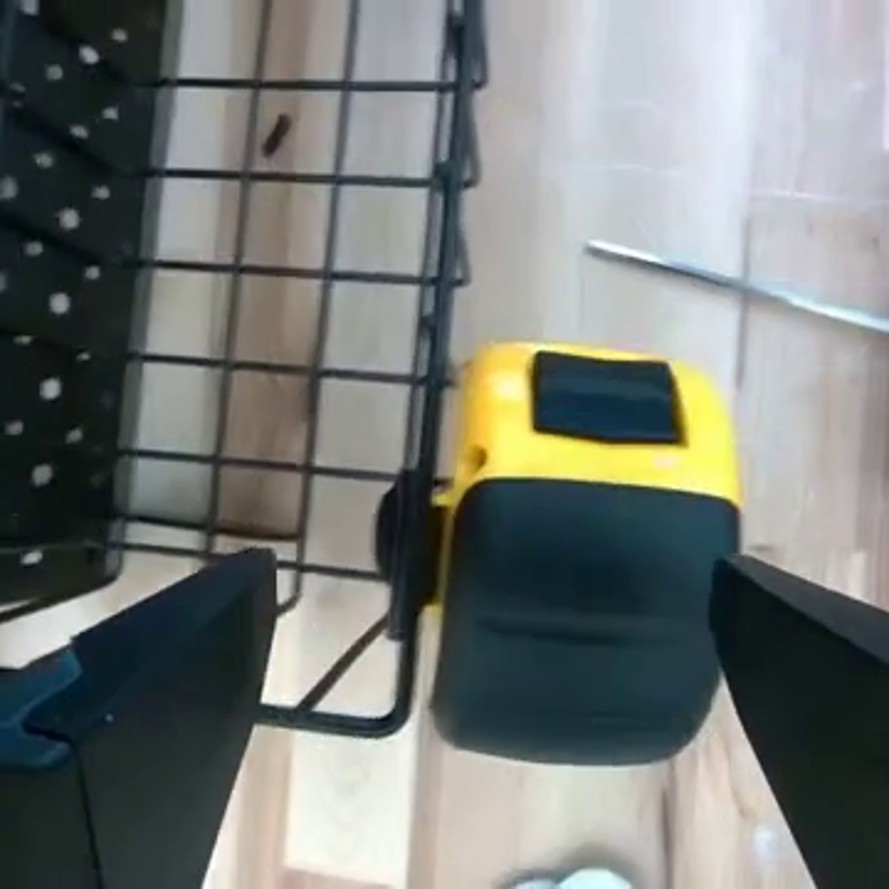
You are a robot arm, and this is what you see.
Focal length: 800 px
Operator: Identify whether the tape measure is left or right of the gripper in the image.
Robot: right
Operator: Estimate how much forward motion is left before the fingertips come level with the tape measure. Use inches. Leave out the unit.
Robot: 0.7
